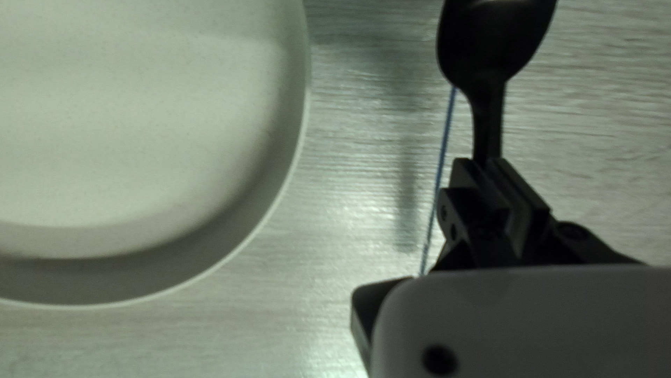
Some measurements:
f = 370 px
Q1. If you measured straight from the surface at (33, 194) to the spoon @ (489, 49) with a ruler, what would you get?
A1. ~9.2 inches

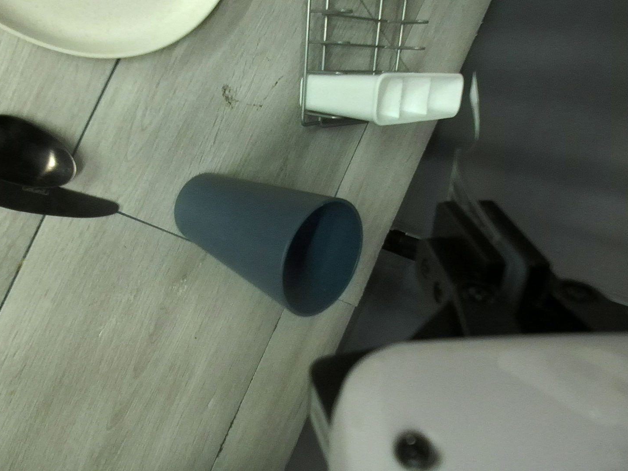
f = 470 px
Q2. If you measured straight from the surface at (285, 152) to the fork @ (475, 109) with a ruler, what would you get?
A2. ~15.4 inches

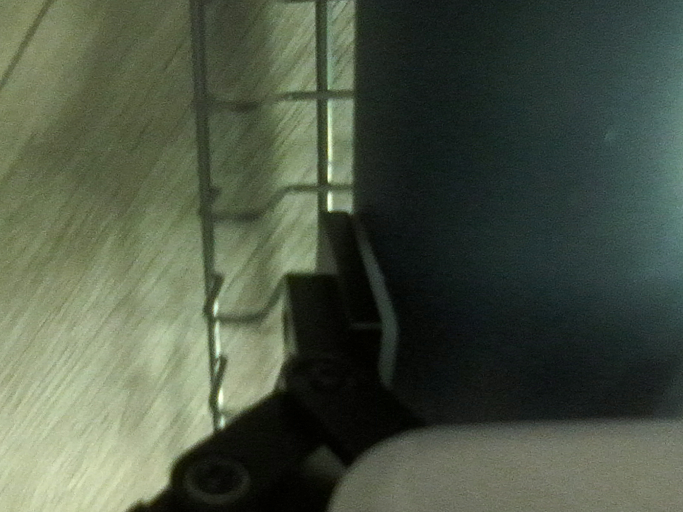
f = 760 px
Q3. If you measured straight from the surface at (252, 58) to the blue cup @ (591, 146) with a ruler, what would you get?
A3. ~5.4 inches

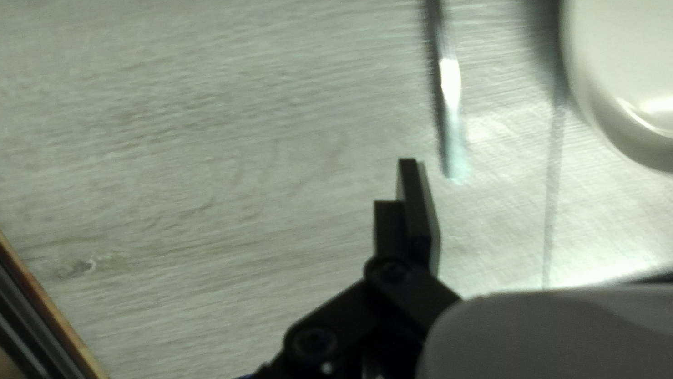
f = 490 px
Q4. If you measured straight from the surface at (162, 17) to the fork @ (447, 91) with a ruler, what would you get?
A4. ~5.2 inches

